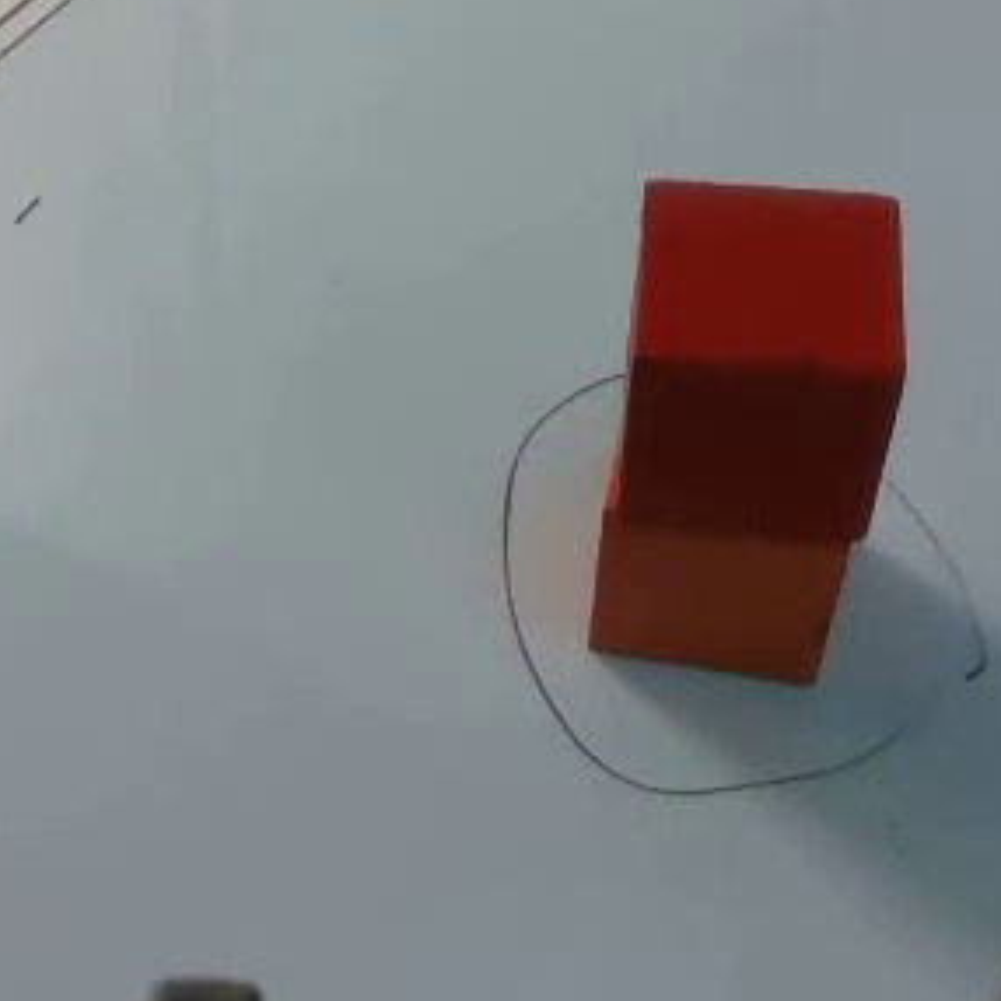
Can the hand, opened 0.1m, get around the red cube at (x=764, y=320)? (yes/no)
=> Yes.
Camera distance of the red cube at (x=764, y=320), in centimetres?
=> 40
